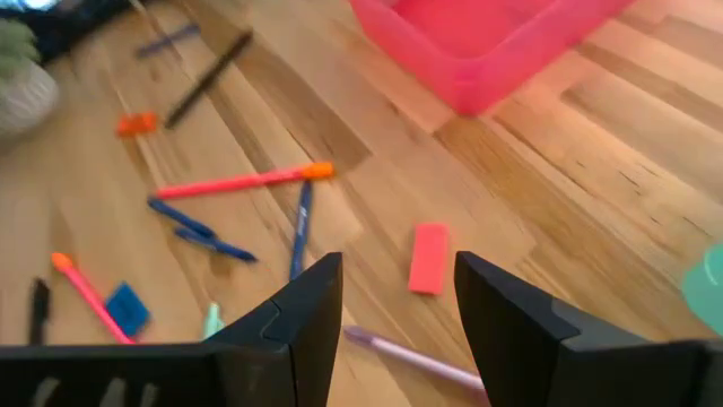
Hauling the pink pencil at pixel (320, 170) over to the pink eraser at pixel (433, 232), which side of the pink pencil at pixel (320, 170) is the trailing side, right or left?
left
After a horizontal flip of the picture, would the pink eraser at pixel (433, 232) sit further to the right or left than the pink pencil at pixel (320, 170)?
left
